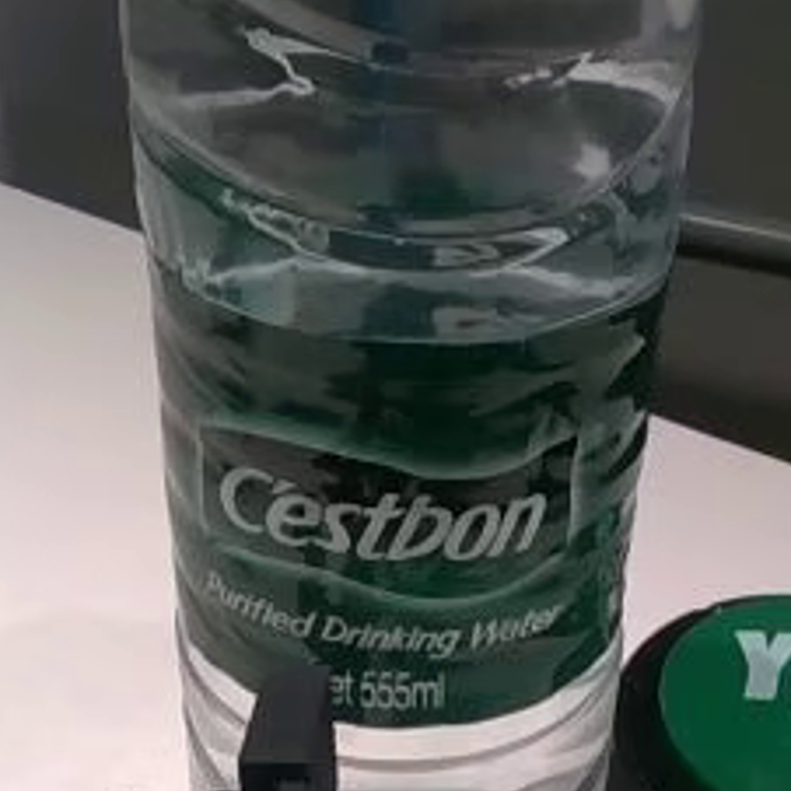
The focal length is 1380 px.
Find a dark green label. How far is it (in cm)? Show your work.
Position in the image: (404, 516)
Edges: (168, 487), (629, 519)
Span in pixels = sqrt((629 - 168)**2 + (519 - 487)**2) = 462 px
Actual span ~ 5.5 cm
Distance from the camera = focal length * actual span / span in pixels = 1380 * 5.5 / 462 = 16.4 cm
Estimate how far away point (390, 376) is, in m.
0.141
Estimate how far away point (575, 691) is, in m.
0.180
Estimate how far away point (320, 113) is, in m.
0.128
